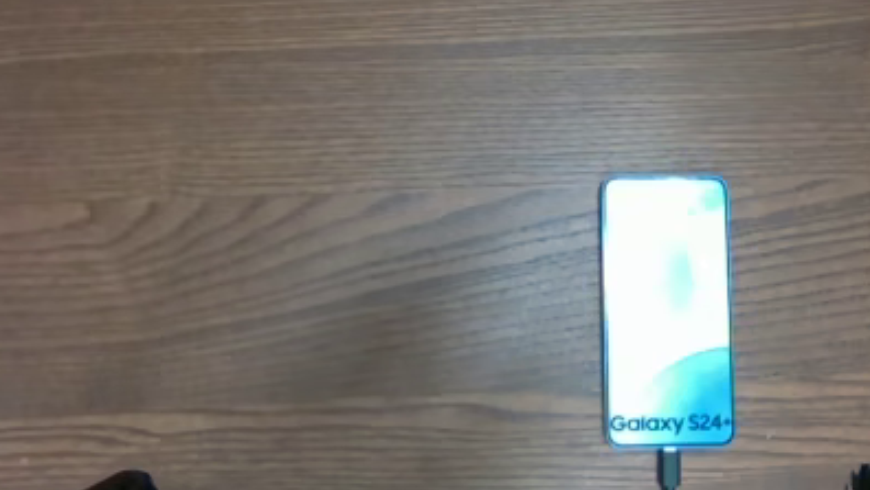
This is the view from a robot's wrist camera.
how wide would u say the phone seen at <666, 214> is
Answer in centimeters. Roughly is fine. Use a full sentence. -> From the image, the width of the phone seen at <666, 214> is estimated at 7 cm.
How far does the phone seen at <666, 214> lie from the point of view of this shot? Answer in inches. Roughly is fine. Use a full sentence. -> Relative to the camera, the phone seen at <666, 214> sits at a depth of 17 in.
